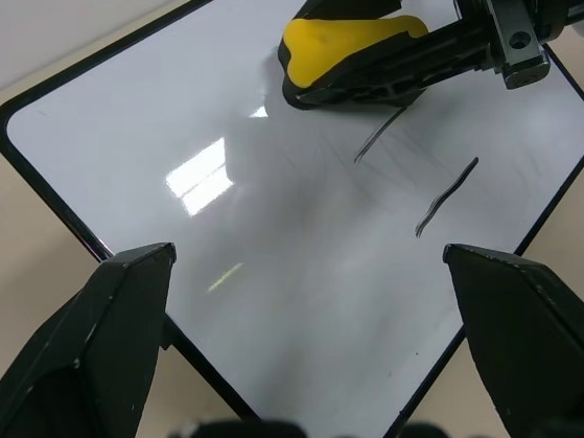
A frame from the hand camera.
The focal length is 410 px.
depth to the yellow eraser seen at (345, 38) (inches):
7.1
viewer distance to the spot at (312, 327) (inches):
6.5
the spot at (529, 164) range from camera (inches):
9.1
